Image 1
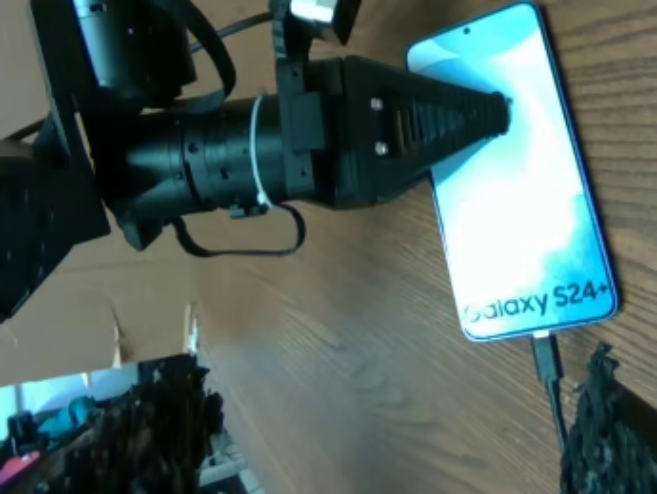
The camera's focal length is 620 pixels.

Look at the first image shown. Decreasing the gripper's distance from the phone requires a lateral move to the right.
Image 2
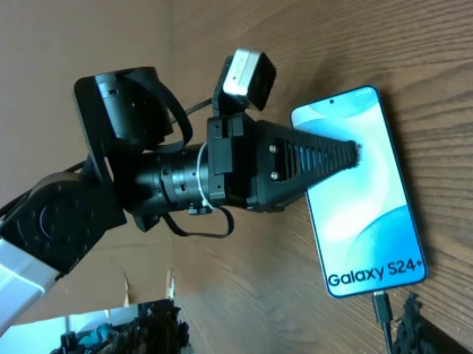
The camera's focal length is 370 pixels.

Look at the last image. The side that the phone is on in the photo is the right.
